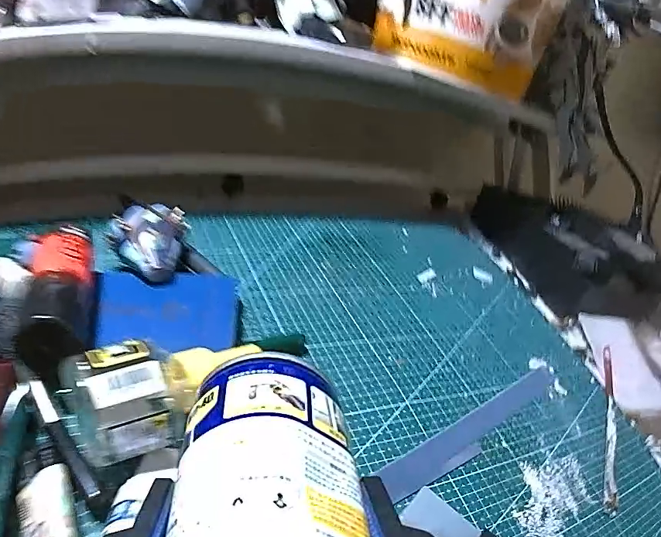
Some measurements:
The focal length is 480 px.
For this photo, is the surface at <323, 183> or the surface at <397, 18> closer to the camera?
the surface at <397, 18>

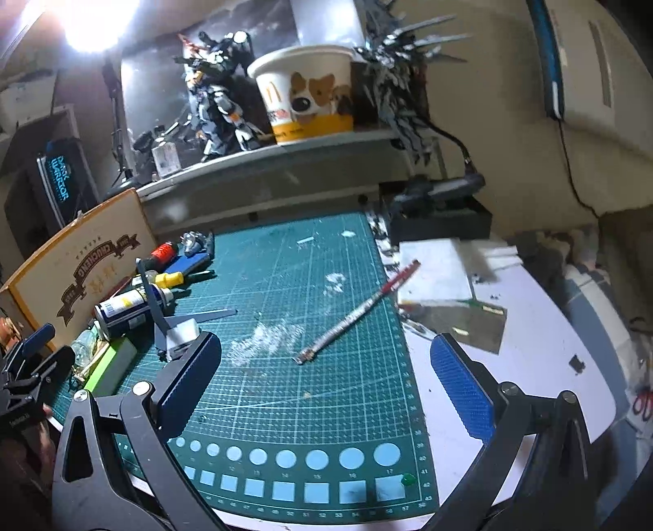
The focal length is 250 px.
For this photo, is the surface at <388, 288> or the surface at <498, 110> closer to the camera?
the surface at <388, 288>

